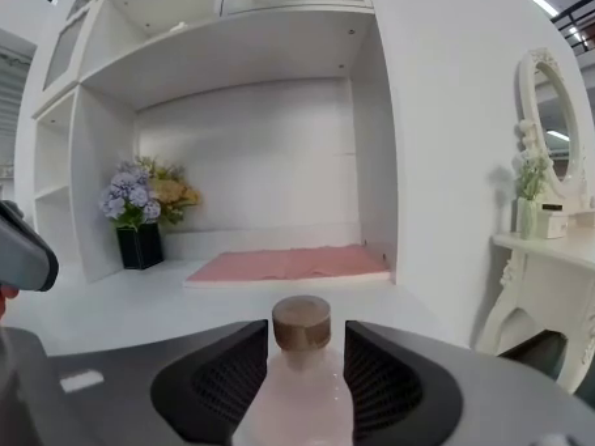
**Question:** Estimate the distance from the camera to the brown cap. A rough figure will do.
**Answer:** 4 inches

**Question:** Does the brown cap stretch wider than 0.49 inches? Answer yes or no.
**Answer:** yes

